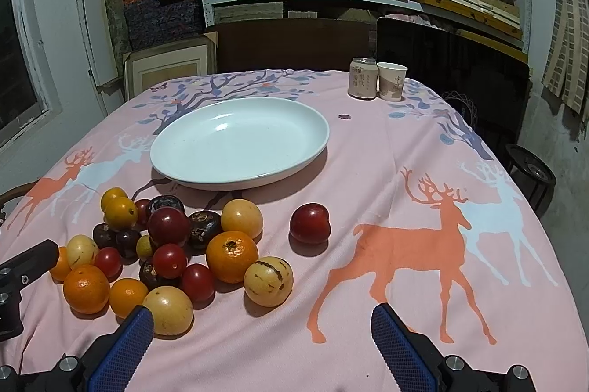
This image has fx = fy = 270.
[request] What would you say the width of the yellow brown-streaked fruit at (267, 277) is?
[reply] 3.7 centimeters
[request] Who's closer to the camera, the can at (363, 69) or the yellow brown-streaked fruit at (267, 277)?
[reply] the yellow brown-streaked fruit
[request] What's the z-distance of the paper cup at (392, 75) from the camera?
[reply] 47.3 centimeters
